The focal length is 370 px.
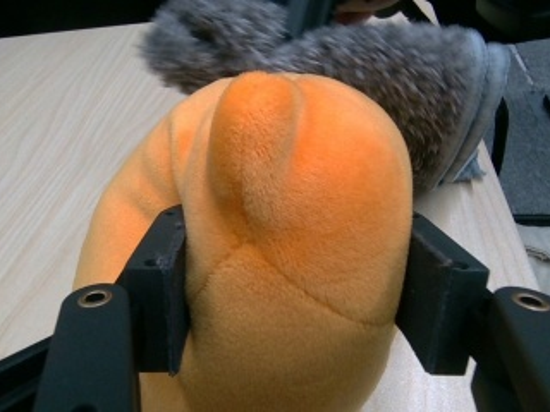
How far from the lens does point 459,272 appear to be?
0.228 ft

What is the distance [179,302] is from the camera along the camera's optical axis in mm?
77

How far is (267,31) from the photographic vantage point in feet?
0.448

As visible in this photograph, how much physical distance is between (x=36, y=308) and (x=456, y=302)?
21.6 cm

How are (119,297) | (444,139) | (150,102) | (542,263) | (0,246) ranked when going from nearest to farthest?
1. (119,297)
2. (444,139)
3. (0,246)
4. (542,263)
5. (150,102)

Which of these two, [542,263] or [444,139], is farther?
[542,263]

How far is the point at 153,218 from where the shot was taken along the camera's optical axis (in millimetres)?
97

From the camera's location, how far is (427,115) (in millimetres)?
152

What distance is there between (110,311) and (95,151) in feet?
0.882

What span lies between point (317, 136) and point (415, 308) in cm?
4.2

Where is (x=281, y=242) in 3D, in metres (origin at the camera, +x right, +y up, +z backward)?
(0.001, -0.008, -0.077)

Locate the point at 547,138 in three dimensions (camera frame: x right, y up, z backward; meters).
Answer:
(0.846, 0.211, -1.202)

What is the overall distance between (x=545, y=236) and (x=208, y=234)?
0.327 meters

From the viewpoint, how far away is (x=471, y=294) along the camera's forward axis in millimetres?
71

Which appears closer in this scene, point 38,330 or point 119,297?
point 119,297

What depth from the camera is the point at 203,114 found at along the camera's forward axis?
0.092 meters

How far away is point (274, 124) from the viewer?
0.249 feet

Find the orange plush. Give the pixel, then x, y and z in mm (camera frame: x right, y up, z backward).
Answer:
(294, 241), at (4, -7, -77)
